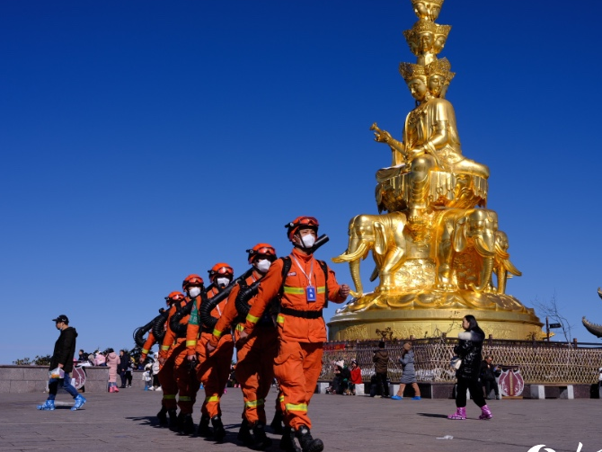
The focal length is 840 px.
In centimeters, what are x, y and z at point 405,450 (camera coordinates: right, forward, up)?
(85, 686, -182)

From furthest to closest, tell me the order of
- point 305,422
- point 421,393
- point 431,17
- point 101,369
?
point 431,17, point 101,369, point 421,393, point 305,422

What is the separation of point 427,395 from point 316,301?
37.8 feet

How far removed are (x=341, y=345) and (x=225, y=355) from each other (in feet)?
46.4

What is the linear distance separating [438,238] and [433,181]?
1812mm

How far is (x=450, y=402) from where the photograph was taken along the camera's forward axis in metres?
16.3

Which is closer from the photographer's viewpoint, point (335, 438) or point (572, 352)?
point (335, 438)

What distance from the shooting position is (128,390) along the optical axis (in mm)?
24843

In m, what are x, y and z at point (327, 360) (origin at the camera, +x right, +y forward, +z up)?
(0.73, 23.17, -3.69)

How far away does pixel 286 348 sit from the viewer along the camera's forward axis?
704cm

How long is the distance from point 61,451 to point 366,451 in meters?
2.46

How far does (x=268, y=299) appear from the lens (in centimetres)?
740

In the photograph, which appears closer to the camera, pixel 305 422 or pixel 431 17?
pixel 305 422

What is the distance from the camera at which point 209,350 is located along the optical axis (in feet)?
28.7

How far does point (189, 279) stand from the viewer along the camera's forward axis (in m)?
10.2

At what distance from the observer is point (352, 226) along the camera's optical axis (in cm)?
2707

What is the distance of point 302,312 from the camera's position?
7188mm

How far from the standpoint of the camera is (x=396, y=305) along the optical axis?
25010mm

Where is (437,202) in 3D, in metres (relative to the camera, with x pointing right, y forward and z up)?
(4.33, 26.77, 0.74)

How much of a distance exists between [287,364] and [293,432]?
1.94 feet

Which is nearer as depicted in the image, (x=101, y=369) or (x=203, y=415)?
(x=203, y=415)

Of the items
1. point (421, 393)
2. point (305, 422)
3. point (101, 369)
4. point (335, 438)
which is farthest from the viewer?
point (101, 369)

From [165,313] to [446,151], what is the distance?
17.6 m
